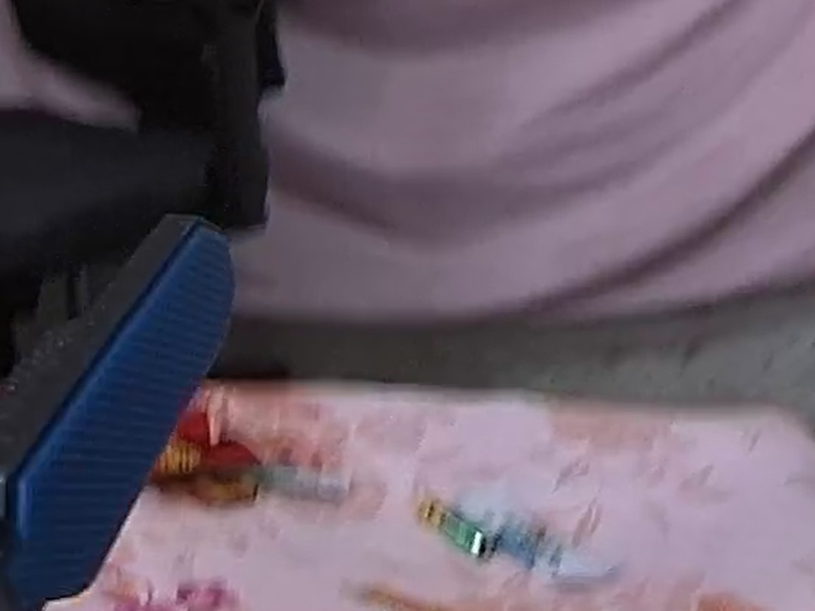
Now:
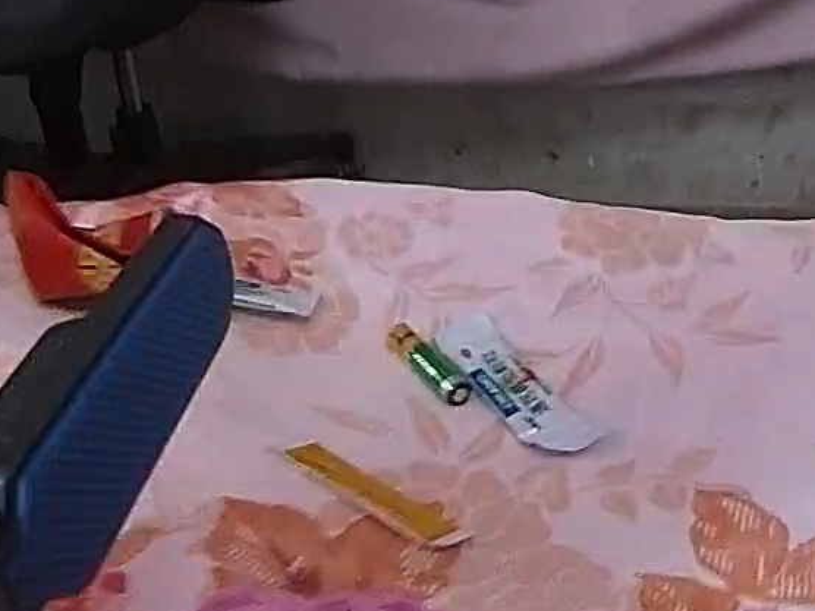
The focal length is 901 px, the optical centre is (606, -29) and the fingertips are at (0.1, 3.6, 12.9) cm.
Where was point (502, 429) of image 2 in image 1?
[529, 571]
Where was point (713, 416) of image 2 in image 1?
[701, 550]
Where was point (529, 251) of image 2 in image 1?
[526, 441]
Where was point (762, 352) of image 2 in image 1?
[733, 504]
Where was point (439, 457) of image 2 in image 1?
[483, 592]
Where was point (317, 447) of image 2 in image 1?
[382, 587]
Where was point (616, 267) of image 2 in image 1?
[601, 450]
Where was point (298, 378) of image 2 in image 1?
[349, 540]
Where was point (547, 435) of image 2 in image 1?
[568, 571]
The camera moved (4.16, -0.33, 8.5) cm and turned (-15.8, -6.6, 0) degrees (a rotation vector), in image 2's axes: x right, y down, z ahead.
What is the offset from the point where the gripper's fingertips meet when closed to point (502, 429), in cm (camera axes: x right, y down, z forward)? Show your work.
Match in image 1: (529, 571)
Lens distortion: too large to triangulate
Estimated depth ≈ 26.8 cm
Right of the camera ≈ -3.4 cm
Down from the camera ≈ 15.1 cm
From the fingertips = (right, down, depth) - fingertips = (-3.4, 15.1, 26.8) - (0.1, 3.6, 12.9) = (-3.5, 11.5, 13.9) cm
Would the fingertips close on that exact spot? no
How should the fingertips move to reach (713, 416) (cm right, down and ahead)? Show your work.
Match in image 1: (701, 550)
Lens distortion: too large to triangulate
Estimated depth ≈ 26.6 cm
Right of the camera ≈ 3.5 cm
Down from the camera ≈ 14.5 cm
From the fingertips = (right, down, depth) - fingertips = (3.5, 14.5, 26.6) - (0.1, 3.6, 12.9) = (3.4, 10.9, 13.7) cm
Would the fingertips close on that exact spot? no
